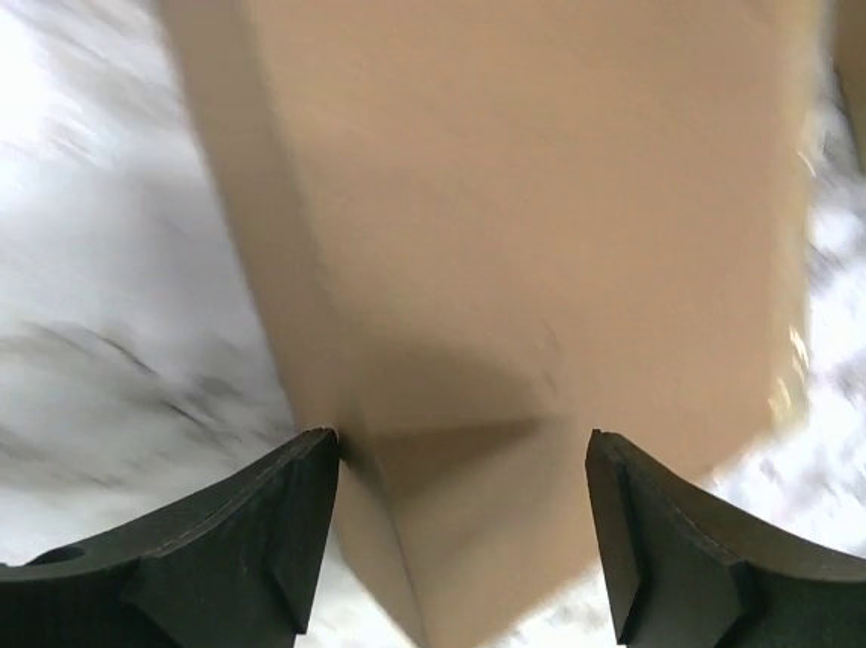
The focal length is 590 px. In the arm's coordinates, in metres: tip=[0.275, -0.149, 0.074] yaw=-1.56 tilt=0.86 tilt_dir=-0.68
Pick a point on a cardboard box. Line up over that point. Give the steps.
Cardboard box: pixel (516, 215)
Going straight down, the gripper lands at: (461, 444)
Gap right in the image ~ 0.013 m
Gap up in the image ~ 0.056 m
Image right, in the arm's axes = (cos(yaw), sin(yaw)) = (cos(-1.56), sin(-1.56)) = (0.011, -1.000)
Image up, in the arm's axes = (-sin(yaw), cos(yaw)) = (1.000, 0.011)
Move = gap right * image right + gap up * image up = 0.013 * (0.011, -1.000) + 0.056 * (1.000, 0.011) = (0.056, -0.012) m
Target = tip + move = (0.275, -0.149) + (0.056, -0.012) = (0.331, -0.161) m
Length of the move = sqrt(0.056**2 + (-0.012)**2) = 0.057 m
Lined up before the move (within 0.02 m)? 0.057 >= 0.02, so no
